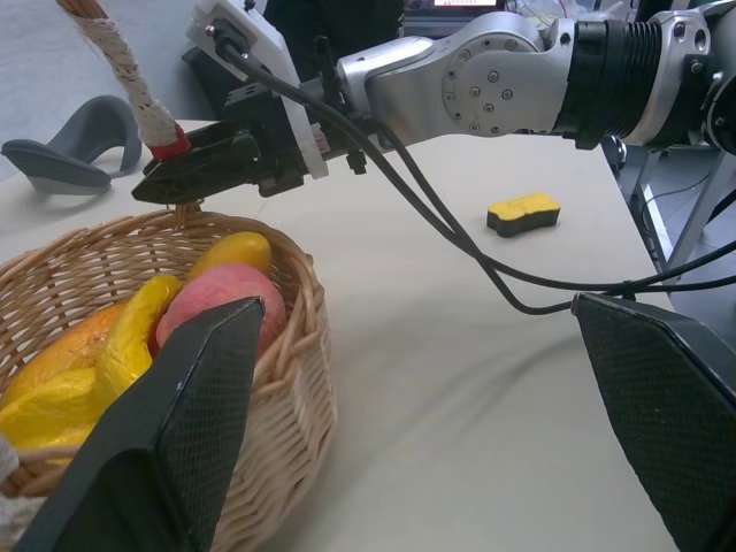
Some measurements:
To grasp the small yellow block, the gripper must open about three centimetres.
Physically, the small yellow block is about seven centimetres in length.
